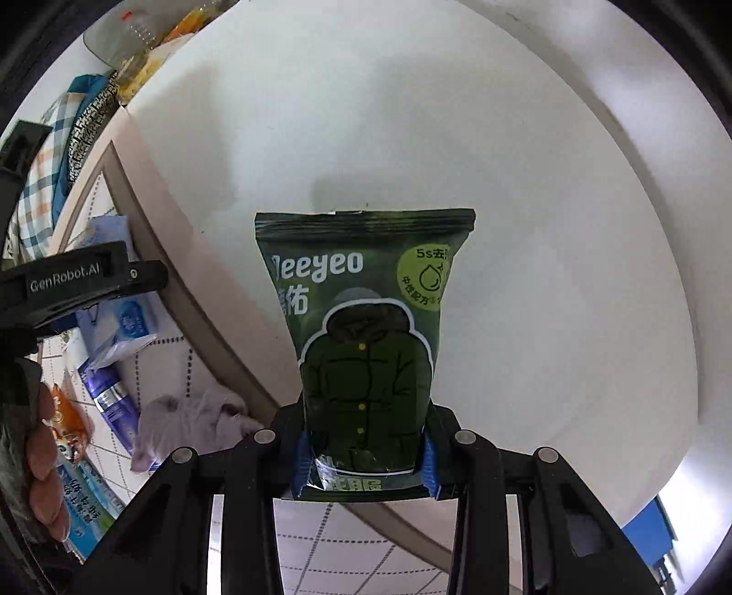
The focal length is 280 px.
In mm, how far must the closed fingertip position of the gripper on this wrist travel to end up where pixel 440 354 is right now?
45

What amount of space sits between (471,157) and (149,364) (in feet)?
0.840

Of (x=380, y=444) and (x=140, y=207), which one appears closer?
(x=380, y=444)

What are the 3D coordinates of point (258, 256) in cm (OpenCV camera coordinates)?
(-5.8, -3.0, 14.7)

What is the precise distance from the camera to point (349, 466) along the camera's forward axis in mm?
87

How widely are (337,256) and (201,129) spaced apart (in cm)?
16.3

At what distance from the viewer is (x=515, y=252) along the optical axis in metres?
0.134

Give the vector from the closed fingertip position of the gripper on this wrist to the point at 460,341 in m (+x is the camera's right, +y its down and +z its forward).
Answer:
(0.050, -0.020, 0.013)

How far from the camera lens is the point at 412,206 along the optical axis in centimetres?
13.6

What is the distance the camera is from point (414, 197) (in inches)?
5.34

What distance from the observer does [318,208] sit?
141 millimetres

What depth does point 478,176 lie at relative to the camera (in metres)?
0.131

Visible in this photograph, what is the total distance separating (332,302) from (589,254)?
0.520ft

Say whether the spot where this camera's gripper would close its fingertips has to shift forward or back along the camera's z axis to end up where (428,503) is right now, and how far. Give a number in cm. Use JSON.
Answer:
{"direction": "forward", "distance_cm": 2.8}

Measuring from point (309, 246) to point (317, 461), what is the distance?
71 mm

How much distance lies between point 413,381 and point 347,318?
2.8 cm

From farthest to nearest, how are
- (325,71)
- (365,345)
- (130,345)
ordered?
1. (130,345)
2. (325,71)
3. (365,345)

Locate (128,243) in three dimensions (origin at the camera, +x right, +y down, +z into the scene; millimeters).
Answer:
(-175, -50, 152)

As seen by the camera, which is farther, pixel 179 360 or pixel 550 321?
pixel 179 360

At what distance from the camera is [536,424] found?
144 mm

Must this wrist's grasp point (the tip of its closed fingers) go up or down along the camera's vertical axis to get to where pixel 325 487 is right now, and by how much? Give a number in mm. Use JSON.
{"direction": "down", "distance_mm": 30}

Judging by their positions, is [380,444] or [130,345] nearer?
[380,444]

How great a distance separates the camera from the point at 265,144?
0.139 m

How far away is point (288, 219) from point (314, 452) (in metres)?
0.076

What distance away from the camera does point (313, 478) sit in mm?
89

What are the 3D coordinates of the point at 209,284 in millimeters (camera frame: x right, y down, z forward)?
(-92, -15, 152)

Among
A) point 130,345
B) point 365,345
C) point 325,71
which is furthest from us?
point 130,345
